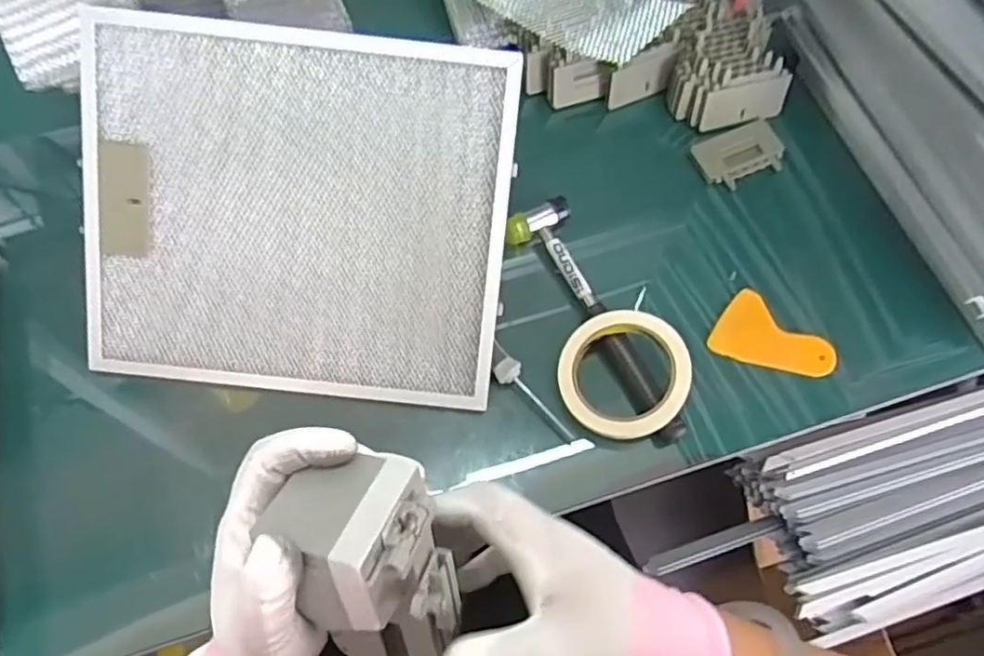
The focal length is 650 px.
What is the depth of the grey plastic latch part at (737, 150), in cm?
63.7
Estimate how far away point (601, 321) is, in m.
0.56
